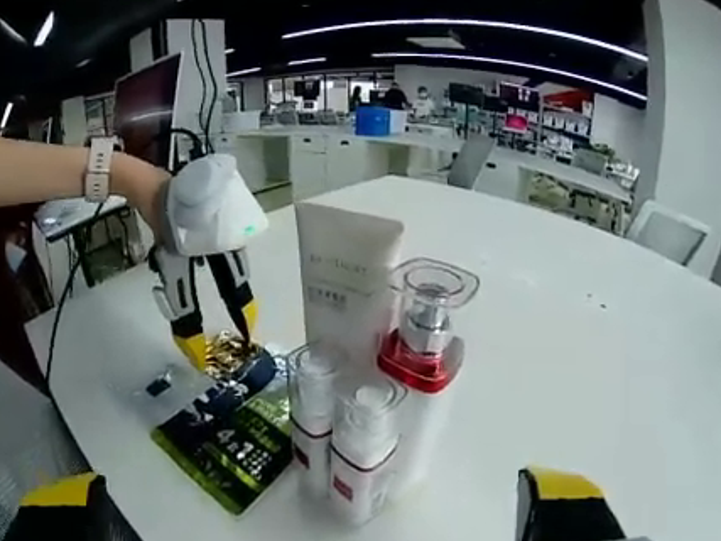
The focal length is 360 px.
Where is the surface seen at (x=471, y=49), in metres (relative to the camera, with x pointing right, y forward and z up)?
(1.893, 4.781, 3.593)

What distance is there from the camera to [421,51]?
510.3cm

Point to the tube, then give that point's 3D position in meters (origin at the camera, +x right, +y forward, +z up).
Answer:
[346, 283], at (-0.007, 0.174, -0.006)

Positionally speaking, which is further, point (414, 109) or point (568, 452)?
point (414, 109)

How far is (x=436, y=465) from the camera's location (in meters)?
0.238

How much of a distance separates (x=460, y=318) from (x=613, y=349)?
0.745ft

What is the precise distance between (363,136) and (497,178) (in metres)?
1.128

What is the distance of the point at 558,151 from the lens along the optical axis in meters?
4.430

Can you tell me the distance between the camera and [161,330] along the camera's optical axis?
1.227 feet

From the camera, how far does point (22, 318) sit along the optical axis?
0.428m

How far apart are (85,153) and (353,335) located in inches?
10.12

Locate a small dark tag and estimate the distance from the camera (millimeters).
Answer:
(161, 389), 288 millimeters

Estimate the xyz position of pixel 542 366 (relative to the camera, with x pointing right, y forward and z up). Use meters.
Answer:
(0.206, 0.349, -0.097)

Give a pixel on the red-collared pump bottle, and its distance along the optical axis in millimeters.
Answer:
[419,367], 158 millimeters

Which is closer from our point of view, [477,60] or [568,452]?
[568,452]

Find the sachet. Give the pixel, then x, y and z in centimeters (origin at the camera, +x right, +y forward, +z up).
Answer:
(222, 448), at (-10.5, 23.5, -13.6)

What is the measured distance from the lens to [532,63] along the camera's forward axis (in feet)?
14.648

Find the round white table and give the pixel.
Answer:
(620, 371)

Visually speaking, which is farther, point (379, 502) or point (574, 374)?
point (574, 374)

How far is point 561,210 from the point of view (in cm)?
351.1

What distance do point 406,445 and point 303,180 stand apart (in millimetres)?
3096

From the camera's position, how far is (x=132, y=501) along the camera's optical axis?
0.587ft
